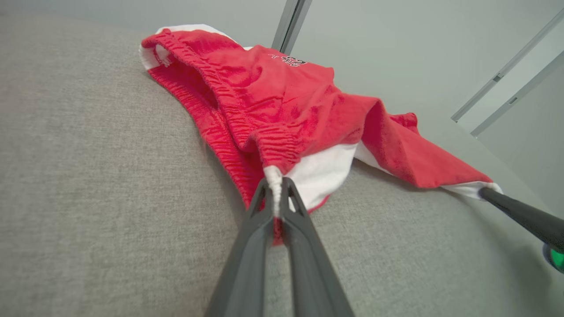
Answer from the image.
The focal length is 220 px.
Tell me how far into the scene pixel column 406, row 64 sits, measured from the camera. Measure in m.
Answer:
0.78 m
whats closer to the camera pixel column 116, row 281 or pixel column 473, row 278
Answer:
pixel column 116, row 281
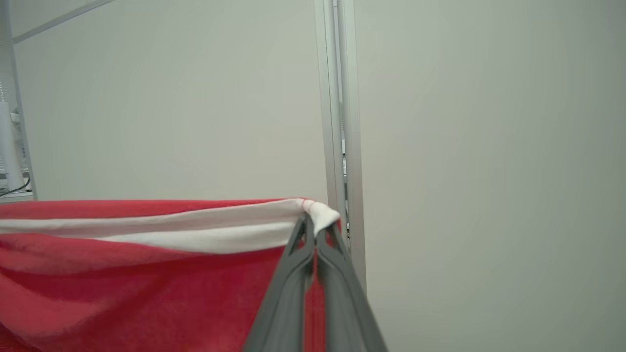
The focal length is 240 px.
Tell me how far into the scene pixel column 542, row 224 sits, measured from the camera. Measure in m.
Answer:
0.41 m
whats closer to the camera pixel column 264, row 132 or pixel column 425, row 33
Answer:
pixel column 425, row 33
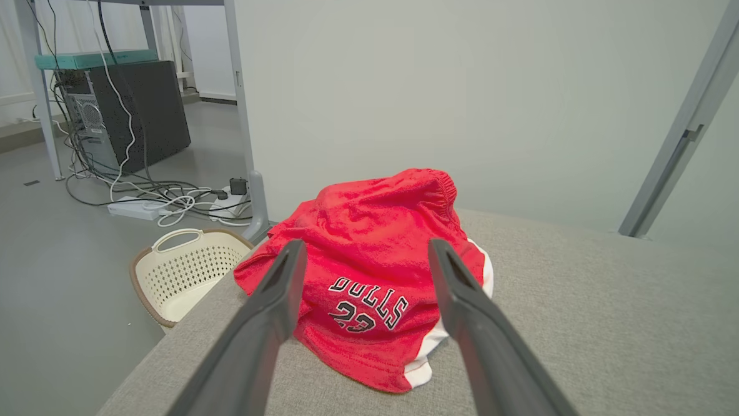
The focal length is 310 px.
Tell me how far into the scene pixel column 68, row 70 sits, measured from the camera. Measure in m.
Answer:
1.17 m
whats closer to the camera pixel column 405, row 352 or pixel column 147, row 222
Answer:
pixel column 405, row 352
